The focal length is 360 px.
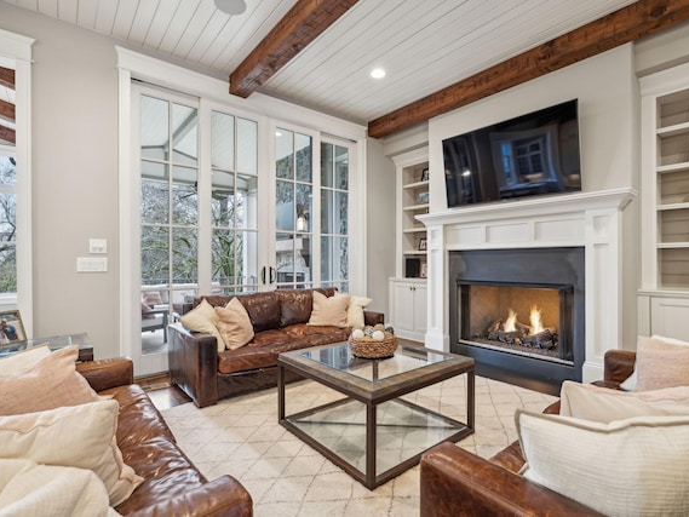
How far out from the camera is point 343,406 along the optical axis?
2703 mm

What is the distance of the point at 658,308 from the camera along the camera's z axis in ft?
9.68

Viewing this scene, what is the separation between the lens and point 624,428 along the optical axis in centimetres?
79

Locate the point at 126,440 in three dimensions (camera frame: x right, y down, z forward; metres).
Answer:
(-0.84, 0.70, 1.42)

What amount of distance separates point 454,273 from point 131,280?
3.28 m

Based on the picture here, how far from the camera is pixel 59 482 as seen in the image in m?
0.69

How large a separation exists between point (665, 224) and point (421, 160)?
2760mm

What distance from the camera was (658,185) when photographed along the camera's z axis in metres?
3.09

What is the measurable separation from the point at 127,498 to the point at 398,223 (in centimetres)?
471

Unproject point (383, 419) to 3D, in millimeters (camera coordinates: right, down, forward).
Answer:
(262, 1091, 2472)

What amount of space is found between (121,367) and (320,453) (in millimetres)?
1201

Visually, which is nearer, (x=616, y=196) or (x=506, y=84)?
(x=616, y=196)

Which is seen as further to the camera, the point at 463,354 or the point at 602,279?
the point at 463,354

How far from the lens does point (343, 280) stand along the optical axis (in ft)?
16.4

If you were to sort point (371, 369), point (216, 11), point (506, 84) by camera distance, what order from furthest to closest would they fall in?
point (506, 84)
point (216, 11)
point (371, 369)

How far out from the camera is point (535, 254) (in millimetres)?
3493

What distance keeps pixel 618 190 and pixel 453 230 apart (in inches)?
62.7

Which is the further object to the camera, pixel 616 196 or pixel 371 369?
pixel 616 196

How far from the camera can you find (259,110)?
13.4ft

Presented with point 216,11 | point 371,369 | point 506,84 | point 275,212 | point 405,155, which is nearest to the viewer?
point 371,369

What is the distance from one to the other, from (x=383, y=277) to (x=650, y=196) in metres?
3.08

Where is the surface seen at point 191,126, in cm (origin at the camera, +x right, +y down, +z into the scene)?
(-155, -134, 372)

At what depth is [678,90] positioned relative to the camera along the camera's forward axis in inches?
116
